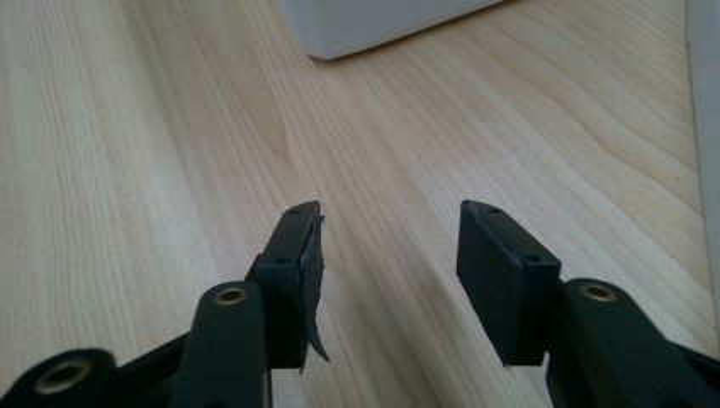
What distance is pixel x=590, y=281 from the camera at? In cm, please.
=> Seen from the camera, pixel x=590, y=281 lies at a depth of 7 centimeters.
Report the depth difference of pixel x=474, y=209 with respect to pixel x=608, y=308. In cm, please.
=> Relative to the camera, pixel x=474, y=209 is deeper than pixel x=608, y=308 by 3 centimeters.
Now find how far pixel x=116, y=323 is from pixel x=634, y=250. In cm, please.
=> A straight line from pixel x=634, y=250 to pixel x=116, y=323 would be 17 centimeters long.
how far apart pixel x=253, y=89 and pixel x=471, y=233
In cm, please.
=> The distance of pixel x=253, y=89 from pixel x=471, y=233 is about 12 centimeters.
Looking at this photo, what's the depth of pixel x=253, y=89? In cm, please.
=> The z-distance from the camera to pixel x=253, y=89 is 16 centimeters.
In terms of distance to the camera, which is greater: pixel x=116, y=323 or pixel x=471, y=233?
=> Given pixel x=116, y=323 and pixel x=471, y=233, the farther one from the lens is pixel x=116, y=323.
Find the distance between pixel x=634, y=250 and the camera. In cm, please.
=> Looking through the camera, pixel x=634, y=250 is about 12 centimeters away.
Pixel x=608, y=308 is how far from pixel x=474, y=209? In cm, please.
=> The actual distance between pixel x=474, y=209 and pixel x=608, y=308 is close to 4 centimeters.
